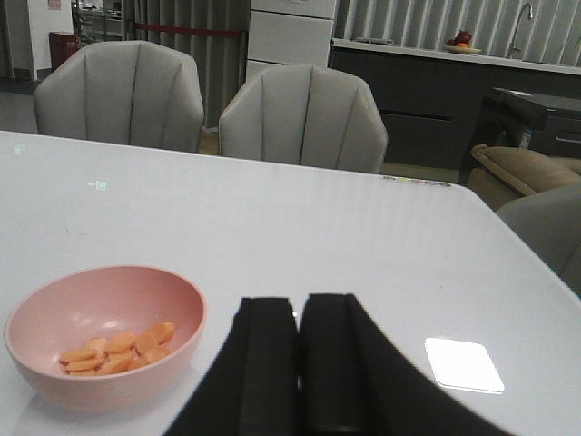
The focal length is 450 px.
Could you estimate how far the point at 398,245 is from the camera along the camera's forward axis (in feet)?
2.06

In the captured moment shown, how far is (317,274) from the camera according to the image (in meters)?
0.53

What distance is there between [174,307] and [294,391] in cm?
33.1

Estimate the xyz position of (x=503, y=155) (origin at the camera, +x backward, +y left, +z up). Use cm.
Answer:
(-154.9, -74.2, 17.9)

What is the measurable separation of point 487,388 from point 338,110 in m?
1.03

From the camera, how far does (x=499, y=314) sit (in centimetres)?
49.6

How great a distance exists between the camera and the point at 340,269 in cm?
54.7

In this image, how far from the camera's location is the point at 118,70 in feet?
4.48

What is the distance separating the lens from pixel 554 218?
73.1 cm

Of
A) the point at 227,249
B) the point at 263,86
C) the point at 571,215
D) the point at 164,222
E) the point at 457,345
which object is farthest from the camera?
the point at 263,86

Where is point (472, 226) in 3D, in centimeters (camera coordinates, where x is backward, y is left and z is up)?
(-72.1, -29.6, -3.0)

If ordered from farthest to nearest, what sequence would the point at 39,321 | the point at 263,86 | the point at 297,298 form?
1. the point at 263,86
2. the point at 297,298
3. the point at 39,321

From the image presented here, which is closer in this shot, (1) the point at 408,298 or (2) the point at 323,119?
(1) the point at 408,298

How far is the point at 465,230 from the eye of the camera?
0.71 metres

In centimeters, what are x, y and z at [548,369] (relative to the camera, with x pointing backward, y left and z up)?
(-41.9, -24.3, -15.0)

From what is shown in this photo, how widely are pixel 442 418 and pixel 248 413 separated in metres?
0.03

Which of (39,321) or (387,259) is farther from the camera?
(387,259)

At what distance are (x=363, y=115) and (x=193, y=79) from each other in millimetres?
512

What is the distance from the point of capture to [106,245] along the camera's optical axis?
0.54 meters

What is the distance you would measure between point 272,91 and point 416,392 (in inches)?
51.38

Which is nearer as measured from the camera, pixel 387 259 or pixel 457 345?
pixel 457 345

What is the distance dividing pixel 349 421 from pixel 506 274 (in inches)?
22.68

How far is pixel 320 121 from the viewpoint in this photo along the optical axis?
133.6cm
